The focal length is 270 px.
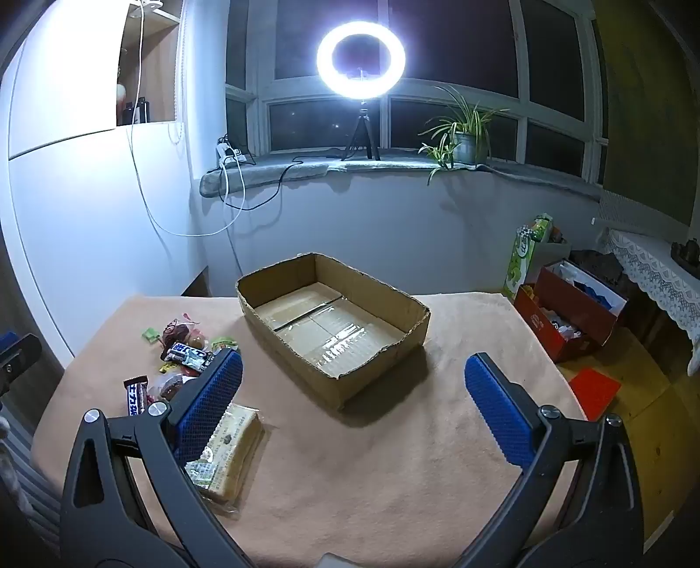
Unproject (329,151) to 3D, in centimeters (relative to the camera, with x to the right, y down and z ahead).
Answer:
(-12.1, -66.5, 133.8)

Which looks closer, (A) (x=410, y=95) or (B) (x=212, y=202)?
(B) (x=212, y=202)

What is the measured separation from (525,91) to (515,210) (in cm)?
113.5

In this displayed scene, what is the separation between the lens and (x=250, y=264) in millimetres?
881

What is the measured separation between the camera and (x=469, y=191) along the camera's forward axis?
0.758 m

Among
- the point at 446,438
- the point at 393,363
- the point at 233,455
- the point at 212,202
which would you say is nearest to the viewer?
the point at 233,455

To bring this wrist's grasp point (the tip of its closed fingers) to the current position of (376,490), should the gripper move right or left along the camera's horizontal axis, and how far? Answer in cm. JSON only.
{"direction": "right", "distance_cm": 2.2}

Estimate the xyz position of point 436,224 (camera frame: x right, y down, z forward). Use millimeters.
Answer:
(268, -161, 812)

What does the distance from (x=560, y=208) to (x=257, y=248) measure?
1.104 meters

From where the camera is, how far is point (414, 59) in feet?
3.670

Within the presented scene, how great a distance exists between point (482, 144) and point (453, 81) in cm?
92.1

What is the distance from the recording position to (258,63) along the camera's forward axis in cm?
108.4

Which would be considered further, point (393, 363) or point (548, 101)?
point (548, 101)

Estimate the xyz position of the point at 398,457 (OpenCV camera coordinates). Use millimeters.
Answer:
(47, 180, 220)

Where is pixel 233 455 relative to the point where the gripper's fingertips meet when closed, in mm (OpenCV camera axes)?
(-110, 129, 61)

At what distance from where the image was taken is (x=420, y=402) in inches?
10.99

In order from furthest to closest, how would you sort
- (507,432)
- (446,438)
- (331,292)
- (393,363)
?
(331,292) → (393,363) → (446,438) → (507,432)

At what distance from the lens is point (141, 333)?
0.365 meters

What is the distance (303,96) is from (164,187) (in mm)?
1001

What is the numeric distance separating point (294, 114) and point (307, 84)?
200mm

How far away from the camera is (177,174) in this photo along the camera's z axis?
2.141 ft

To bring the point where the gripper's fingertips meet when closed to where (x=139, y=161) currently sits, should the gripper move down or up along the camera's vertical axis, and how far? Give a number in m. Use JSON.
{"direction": "up", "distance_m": 0.324}

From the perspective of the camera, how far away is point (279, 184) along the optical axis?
2.476 ft

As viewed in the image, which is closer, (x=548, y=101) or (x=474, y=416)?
(x=474, y=416)

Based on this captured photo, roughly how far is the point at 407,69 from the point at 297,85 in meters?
0.619

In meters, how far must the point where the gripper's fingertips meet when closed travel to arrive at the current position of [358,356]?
0.226

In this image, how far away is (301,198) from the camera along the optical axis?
2.549 feet
